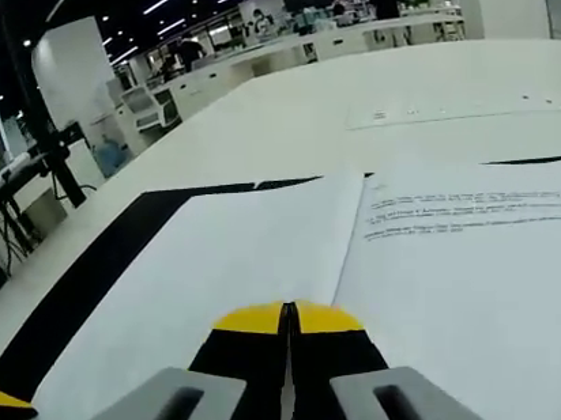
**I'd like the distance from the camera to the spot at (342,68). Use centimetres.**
Roughly 62.5 centimetres

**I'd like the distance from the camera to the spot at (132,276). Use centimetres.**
Roughly 21.1 centimetres

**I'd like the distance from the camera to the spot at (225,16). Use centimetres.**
Roughly 488.0 centimetres

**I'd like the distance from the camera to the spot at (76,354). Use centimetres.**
Roughly 15.0 centimetres

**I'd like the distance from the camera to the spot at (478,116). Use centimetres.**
Roughly 24.4 centimetres

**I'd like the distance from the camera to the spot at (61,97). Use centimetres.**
Roughly 312.0 centimetres

